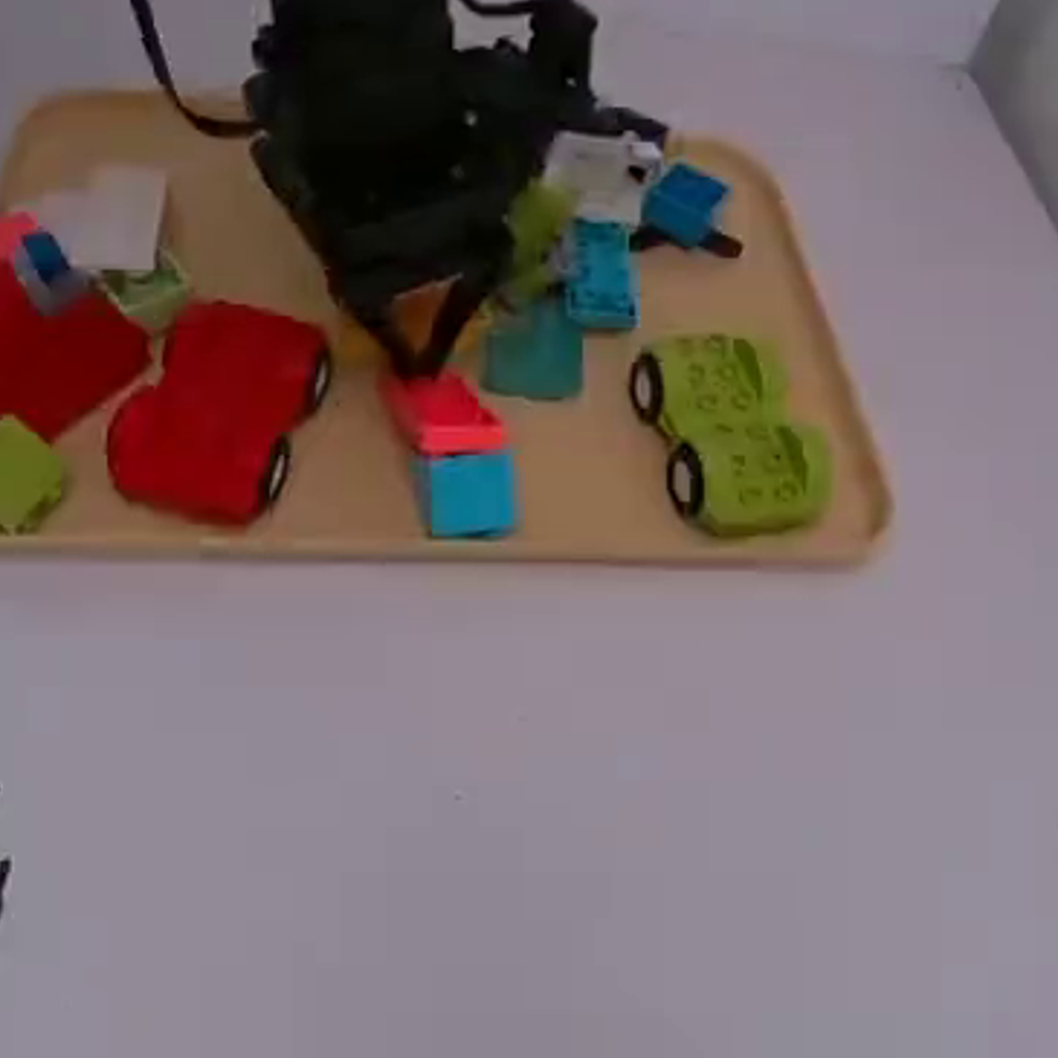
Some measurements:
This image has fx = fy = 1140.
Q1. Is less or more of the rounded plastic car found on the photo's left half than on its right half?
A1. more

Q2. If the photo were flipped vertically, which side would the rounded plastic car be on, right or left?
A2. left

